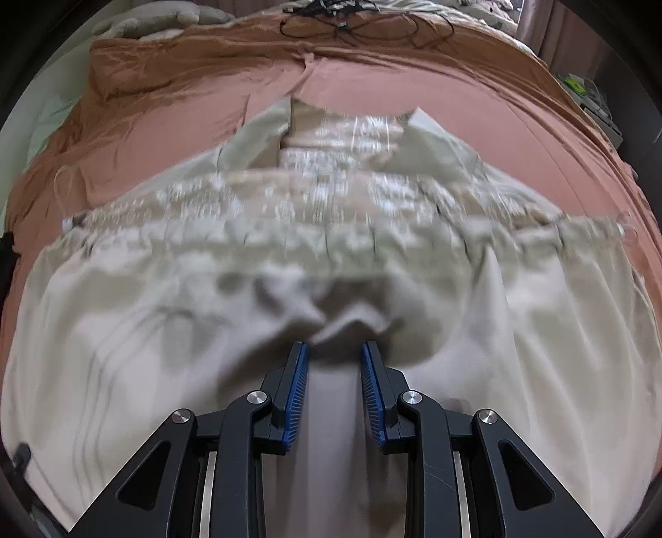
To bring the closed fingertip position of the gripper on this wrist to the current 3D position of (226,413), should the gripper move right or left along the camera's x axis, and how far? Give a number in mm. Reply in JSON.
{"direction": "left", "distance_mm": 35}

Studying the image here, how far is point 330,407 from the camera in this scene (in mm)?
105

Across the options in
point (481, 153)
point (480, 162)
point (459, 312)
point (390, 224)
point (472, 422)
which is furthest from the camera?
point (481, 153)

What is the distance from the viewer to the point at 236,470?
0.157 ft

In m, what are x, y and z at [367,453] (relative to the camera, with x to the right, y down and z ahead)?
(0.014, 0.073, 0.094)

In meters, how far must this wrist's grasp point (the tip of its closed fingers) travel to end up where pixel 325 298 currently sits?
0.031

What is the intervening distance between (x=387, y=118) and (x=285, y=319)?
0.210m

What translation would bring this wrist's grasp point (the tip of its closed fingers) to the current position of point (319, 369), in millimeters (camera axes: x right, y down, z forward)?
(-8, 2, -15)

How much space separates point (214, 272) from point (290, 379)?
8.5 cm

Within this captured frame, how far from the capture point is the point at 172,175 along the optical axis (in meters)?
0.186

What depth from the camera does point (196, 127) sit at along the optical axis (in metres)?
0.249

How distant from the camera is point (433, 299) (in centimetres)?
12.5

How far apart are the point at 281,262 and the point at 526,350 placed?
5.79 inches

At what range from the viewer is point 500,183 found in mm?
166

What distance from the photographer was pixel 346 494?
8.5 centimetres

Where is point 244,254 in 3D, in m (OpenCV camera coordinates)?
(-0.053, -0.018, 0.142)

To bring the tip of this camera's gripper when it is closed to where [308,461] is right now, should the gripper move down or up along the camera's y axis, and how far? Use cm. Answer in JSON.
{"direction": "down", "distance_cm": 4.1}

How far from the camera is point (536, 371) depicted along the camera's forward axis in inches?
4.06

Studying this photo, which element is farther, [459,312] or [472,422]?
[459,312]

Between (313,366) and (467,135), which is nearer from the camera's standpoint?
(313,366)

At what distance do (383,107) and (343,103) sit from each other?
47 millimetres

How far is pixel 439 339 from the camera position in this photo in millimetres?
116

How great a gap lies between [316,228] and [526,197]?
0.575 feet

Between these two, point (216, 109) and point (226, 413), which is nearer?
point (226, 413)

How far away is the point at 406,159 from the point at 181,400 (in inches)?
8.39

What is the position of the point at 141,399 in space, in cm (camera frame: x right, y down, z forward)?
(-10.9, 6.4, 10.2)

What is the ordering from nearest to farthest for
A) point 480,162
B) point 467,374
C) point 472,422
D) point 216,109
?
point 472,422, point 467,374, point 480,162, point 216,109
